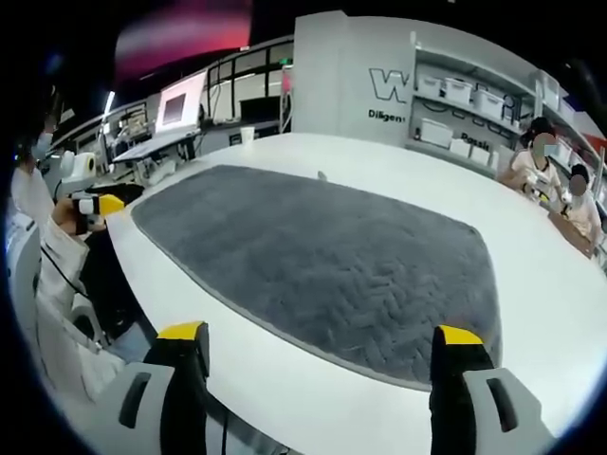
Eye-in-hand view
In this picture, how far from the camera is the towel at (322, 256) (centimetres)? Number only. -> 24.2
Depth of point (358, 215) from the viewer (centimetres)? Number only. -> 32.6
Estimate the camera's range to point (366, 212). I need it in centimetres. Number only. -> 33.3
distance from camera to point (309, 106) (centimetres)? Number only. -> 249.6
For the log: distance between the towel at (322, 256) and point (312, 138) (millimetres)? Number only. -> 914
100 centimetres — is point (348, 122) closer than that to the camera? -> no
